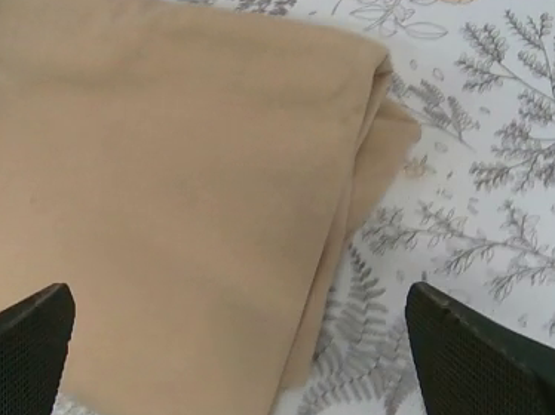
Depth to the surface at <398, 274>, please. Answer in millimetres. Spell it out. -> two hundred ninety-five millimetres
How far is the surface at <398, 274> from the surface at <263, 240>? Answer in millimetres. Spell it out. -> seventy millimetres
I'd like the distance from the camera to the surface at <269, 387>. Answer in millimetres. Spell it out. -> two hundred ninety-eight millimetres
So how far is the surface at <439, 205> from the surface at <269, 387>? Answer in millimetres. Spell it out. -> one hundred twenty-six millimetres
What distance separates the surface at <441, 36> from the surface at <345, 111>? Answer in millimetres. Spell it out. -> seventy-three millimetres
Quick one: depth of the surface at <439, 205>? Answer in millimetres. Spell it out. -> two hundred ninety-three millimetres
